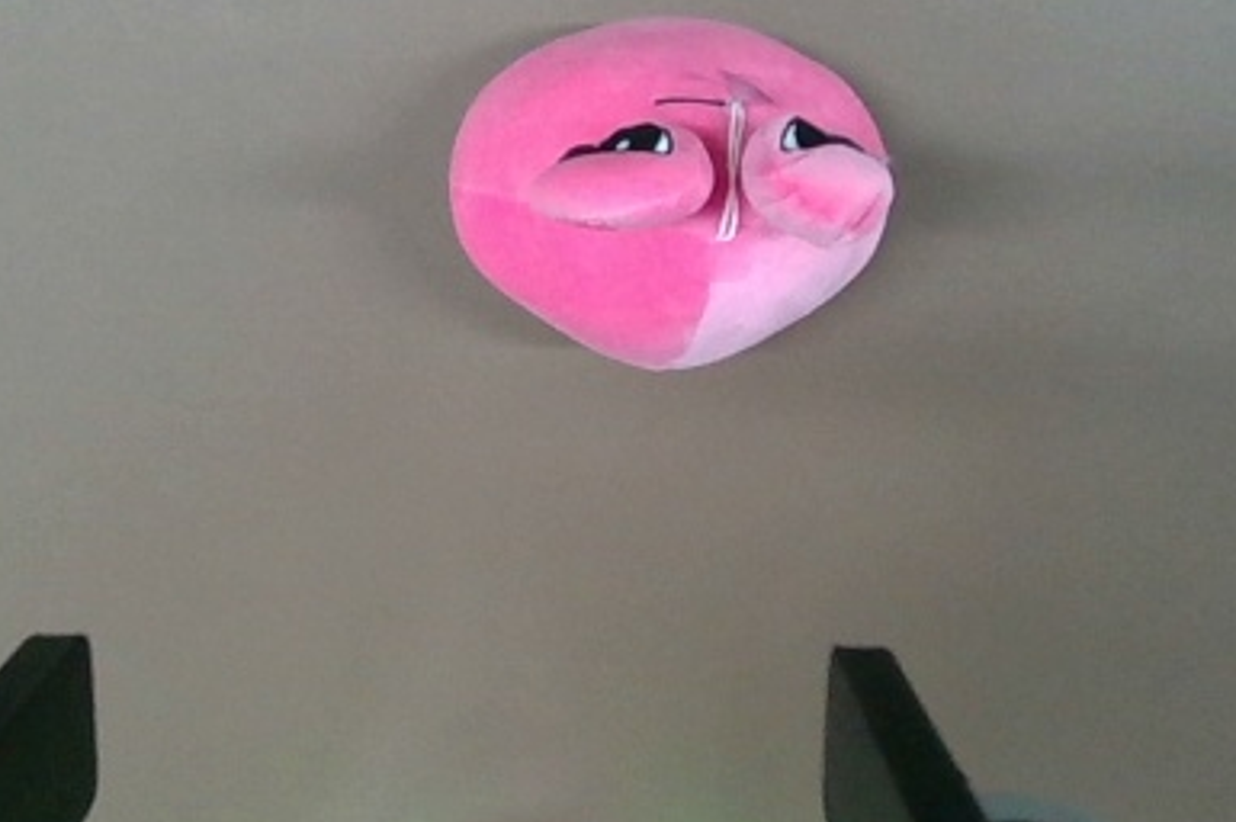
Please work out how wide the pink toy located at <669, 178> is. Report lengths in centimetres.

16.3 cm

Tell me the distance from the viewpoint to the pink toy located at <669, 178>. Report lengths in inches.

16.2 in

